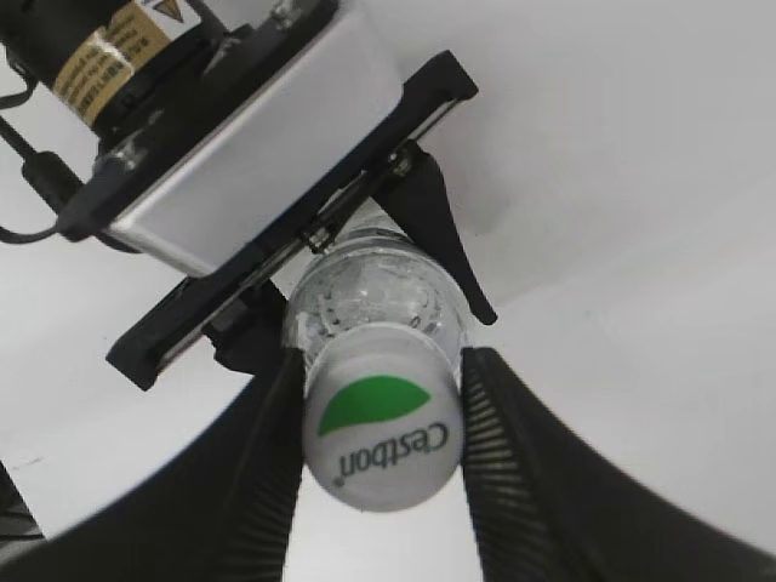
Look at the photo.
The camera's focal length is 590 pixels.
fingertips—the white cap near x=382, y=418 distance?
18mm

